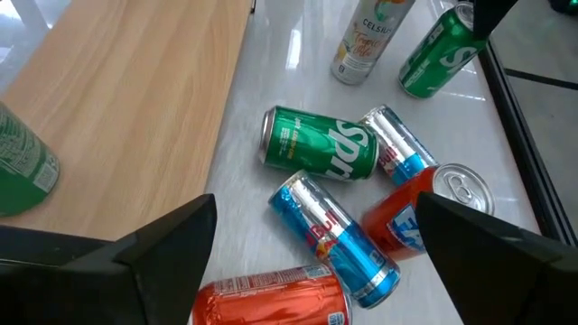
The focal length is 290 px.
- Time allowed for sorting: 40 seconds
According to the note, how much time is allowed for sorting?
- The time allowed for sorting is 40 seconds.
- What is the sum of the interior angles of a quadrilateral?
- The interior angles of a quadrilateral add up to 360 degrees.
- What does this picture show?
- Several drink cans, some standing and some lying on their sides, are on a pale shiny surface beside a wood-grain board, with dark gripper parts at the edges.
- What's the additional depth of the spot at pixel (14, 51) compared with the spot at pixel (191, 280) in inches?
- 10 in.
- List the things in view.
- Drink cans, a wood-grain board, a pale surface, black gripper parts
- Give the depth of the orange can at (270, 302) relative to the camera. In inches, please.
- 9 in.
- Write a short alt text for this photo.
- Green, red, blue and white drink cans scattered on a pale surface next to a wooden board.
- Please report the distance between the lens and the spot at pixel (197, 99). In inches, please.
- 12 in.
